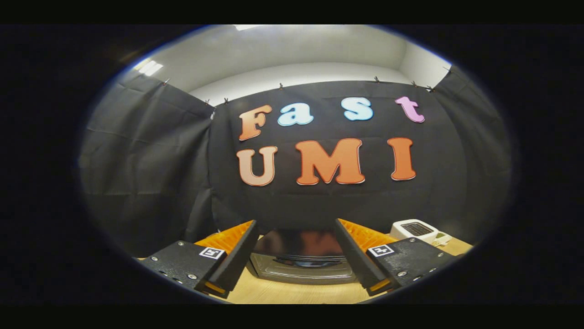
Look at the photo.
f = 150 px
white box position in the image: (x=413, y=228)
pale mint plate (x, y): no pale mint plate in view
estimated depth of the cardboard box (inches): not visible
